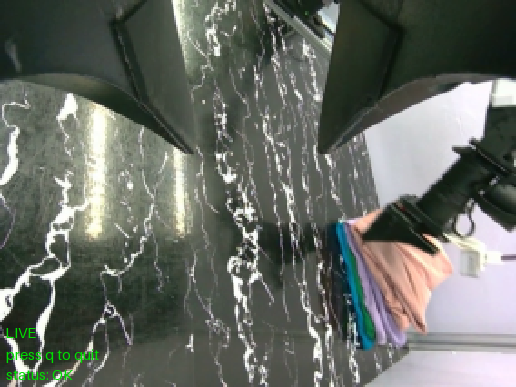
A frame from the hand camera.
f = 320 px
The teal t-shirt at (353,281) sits 0.553 metres from the camera.
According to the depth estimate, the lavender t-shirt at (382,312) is 0.545 metres from the camera.
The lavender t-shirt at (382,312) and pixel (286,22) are 0.602 metres apart.
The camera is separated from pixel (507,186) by 0.410 metres.
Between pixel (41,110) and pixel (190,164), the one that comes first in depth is pixel (41,110).
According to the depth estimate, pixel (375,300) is 0.551 metres from the camera.
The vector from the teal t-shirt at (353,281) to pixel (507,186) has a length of 0.270 metres.
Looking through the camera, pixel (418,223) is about 0.481 metres away.
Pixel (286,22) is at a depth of 0.668 metres.
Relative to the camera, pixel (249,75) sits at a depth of 0.503 metres.
